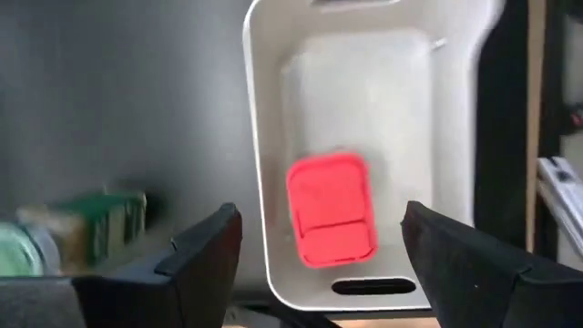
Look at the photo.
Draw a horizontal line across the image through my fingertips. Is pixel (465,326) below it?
Yes.
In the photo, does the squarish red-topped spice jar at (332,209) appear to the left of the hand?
No.
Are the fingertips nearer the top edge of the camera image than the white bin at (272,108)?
No.
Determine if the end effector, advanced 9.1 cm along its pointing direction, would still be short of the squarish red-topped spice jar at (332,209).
No.
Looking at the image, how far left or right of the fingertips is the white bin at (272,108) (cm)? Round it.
Left 3 cm.
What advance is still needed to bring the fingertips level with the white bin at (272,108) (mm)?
145 mm.
